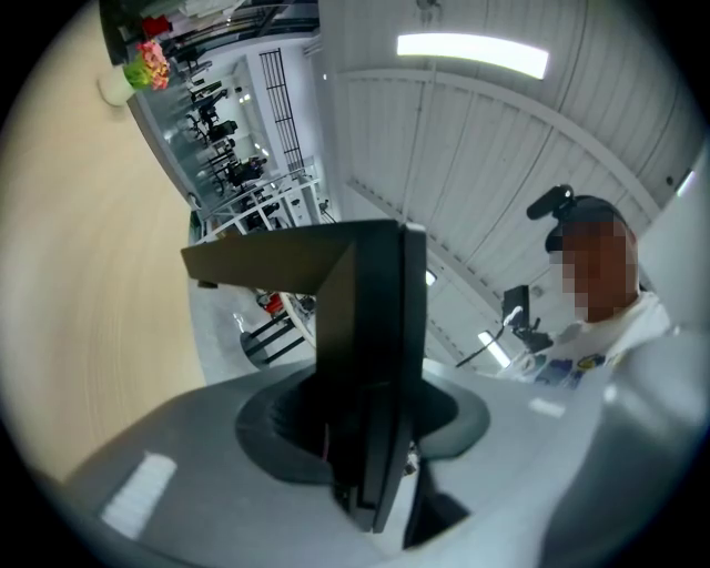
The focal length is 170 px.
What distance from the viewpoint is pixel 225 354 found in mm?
1250

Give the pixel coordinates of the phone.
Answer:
(372, 356)

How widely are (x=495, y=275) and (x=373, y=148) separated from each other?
2407 mm

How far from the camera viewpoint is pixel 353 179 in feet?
9.634

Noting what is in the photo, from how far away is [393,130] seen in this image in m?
1.668

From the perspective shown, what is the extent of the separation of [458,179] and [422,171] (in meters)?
0.486

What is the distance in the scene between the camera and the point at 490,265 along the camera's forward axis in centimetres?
164.9

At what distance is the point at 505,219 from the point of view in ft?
4.115

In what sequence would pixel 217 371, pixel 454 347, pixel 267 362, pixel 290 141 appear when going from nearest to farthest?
pixel 217 371 < pixel 267 362 < pixel 454 347 < pixel 290 141

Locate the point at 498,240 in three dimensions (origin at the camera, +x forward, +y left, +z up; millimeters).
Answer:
(1425, -1498, 409)

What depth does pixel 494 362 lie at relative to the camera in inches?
90.24

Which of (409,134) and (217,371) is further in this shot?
(409,134)

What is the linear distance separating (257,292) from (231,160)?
3628 millimetres

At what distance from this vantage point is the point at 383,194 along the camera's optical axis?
8.369 feet

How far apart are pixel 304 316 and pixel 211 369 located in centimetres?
116.1

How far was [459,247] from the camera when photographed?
1914 millimetres

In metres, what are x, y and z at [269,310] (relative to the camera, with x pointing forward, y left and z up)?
(3.079, 1.725, -0.616)

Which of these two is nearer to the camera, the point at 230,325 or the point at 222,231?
the point at 230,325
